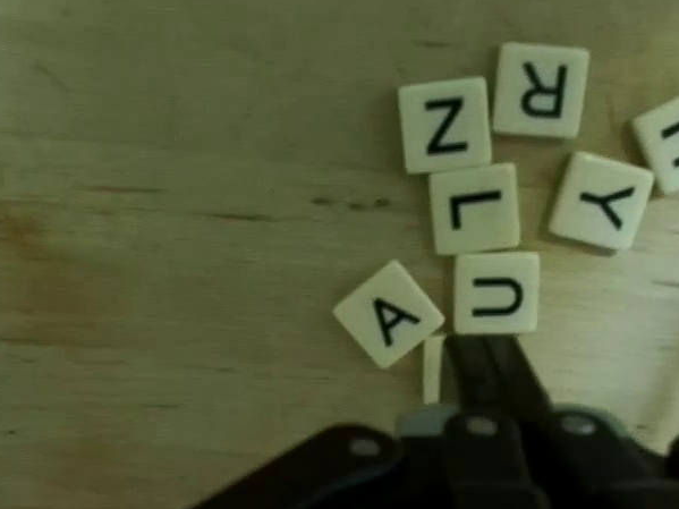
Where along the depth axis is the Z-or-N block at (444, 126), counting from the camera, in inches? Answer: 7.1
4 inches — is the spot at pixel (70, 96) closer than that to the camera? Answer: No
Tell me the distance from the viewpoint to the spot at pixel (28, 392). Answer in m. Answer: 0.191
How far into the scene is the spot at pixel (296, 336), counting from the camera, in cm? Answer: 19.1
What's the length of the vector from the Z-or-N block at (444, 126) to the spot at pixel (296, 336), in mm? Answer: 58
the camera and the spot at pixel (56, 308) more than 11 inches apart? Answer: No
